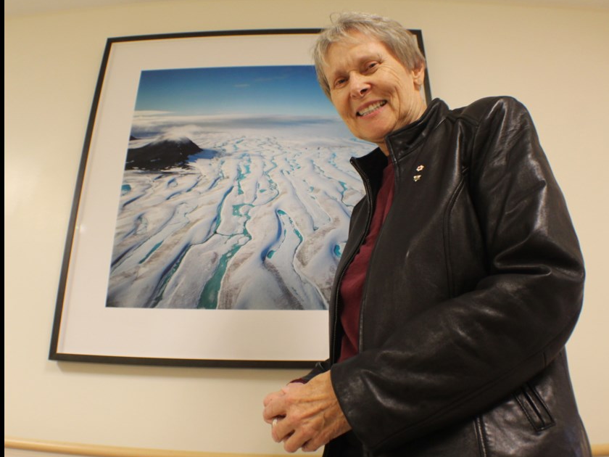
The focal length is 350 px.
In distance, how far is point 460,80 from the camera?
141 cm

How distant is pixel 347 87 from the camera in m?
0.79

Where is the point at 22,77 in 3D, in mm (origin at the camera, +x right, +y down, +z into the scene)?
(-1248, -665, 1589)

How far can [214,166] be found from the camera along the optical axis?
4.39ft

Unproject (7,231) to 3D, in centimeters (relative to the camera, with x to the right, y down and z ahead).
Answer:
(-115, 1, 139)

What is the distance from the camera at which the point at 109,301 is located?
3.90ft

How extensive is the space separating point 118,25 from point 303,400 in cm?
181

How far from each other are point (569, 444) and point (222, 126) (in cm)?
134

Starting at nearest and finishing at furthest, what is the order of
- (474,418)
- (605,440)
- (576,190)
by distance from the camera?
1. (474,418)
2. (605,440)
3. (576,190)

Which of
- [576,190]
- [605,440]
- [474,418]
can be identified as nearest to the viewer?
[474,418]

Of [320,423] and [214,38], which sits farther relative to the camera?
[214,38]

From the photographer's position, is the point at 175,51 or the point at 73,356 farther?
the point at 175,51

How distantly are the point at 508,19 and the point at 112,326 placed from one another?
1995 mm

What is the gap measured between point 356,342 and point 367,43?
2.03 ft

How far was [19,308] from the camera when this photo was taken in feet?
4.19

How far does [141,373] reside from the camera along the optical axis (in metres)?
1.14

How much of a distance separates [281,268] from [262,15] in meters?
1.13

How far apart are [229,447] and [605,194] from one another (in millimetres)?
1566

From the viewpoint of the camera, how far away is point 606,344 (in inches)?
44.6

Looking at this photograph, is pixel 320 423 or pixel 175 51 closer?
pixel 320 423

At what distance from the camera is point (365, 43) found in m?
0.76

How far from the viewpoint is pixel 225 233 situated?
1.23m

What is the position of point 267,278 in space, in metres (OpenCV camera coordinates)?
(-0.12, 0.16, 1.16)
